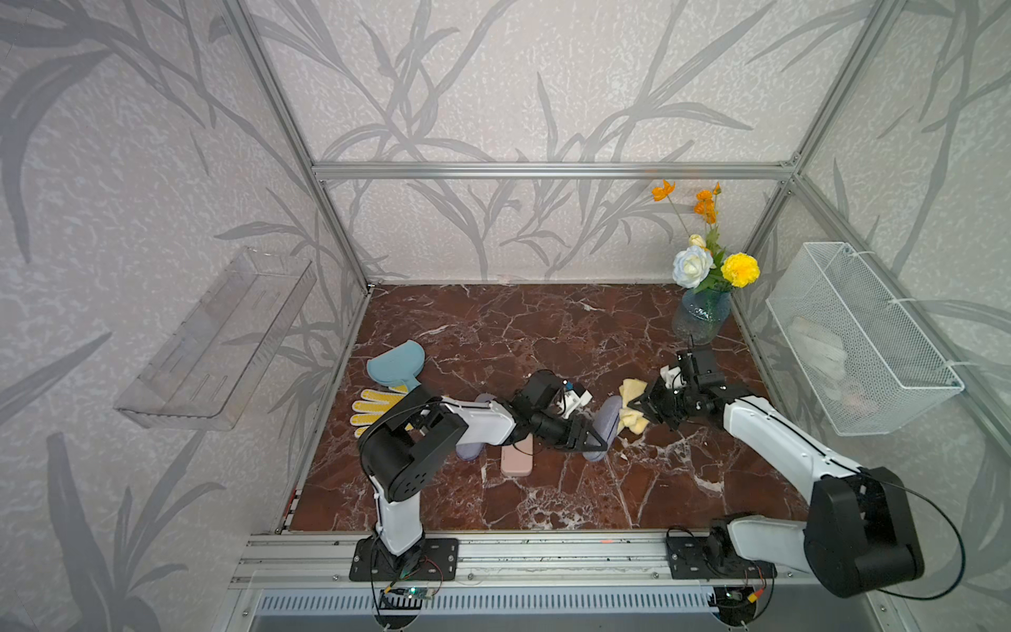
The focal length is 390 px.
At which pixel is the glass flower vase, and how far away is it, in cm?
(697, 316), 100.4 cm
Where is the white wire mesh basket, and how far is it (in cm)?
(878, 374), 61.7 cm
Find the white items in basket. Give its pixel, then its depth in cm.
(824, 352), 78.2 cm
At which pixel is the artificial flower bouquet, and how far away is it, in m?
(704, 264), 0.799 m
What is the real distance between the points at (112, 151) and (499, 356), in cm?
79.3
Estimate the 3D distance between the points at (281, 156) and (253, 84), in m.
0.141
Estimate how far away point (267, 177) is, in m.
0.837
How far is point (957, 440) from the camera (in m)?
0.622
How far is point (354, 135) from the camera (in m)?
0.916
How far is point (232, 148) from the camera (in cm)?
74.0
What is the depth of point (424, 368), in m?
1.030
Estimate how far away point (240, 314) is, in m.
0.759
